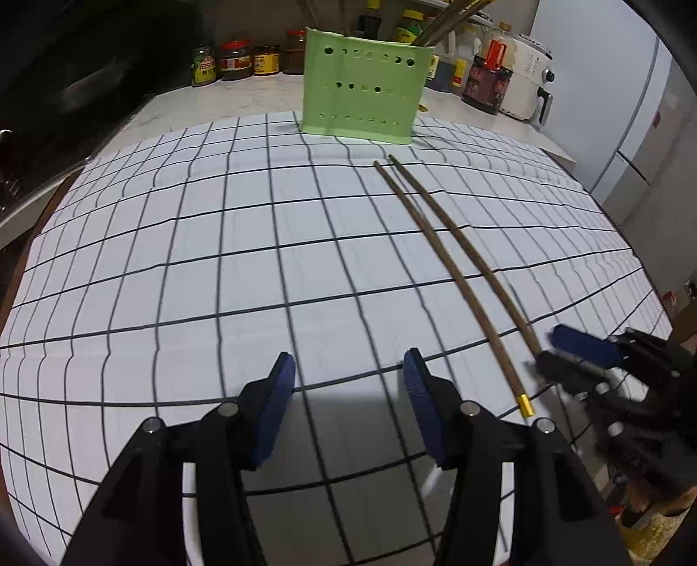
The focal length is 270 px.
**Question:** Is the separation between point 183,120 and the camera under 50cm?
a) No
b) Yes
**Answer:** b

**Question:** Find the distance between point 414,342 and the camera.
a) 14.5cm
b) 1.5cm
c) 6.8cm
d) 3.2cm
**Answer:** a

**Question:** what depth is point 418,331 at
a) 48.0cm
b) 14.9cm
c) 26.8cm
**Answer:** b

